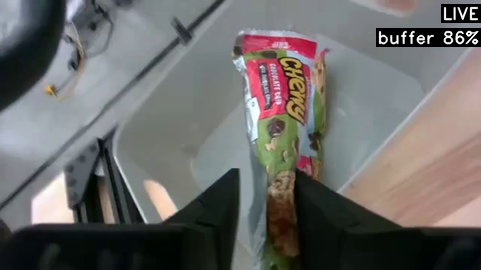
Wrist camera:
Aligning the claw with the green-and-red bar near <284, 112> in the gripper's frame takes 7 millimetres right and 31 millimetres up.
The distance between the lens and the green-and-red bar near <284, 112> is 100 millimetres.
